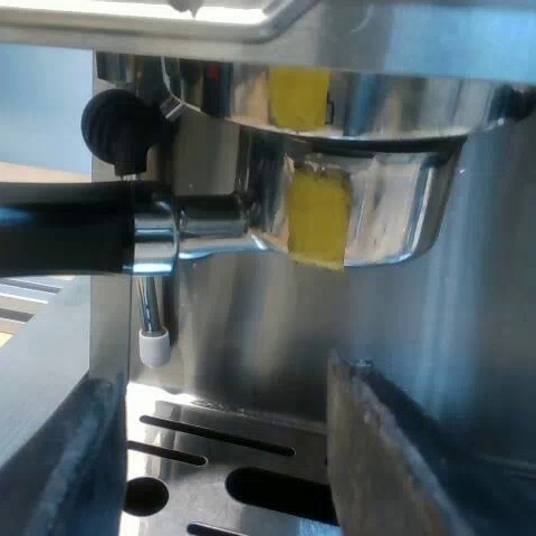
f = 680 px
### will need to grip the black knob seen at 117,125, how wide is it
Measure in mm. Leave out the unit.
29

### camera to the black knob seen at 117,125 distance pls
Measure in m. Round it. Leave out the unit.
0.25

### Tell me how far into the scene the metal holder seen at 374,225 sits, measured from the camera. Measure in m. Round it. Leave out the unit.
0.17

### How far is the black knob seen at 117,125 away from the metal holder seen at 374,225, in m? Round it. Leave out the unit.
0.11

